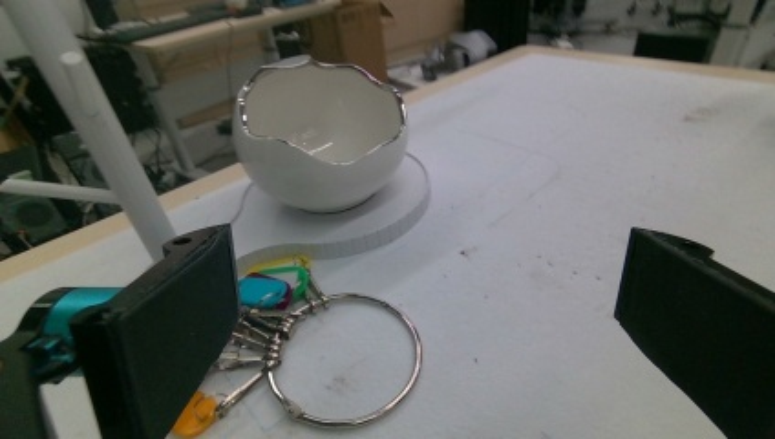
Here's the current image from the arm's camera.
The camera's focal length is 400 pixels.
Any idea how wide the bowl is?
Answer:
Just about 125 millimeters.
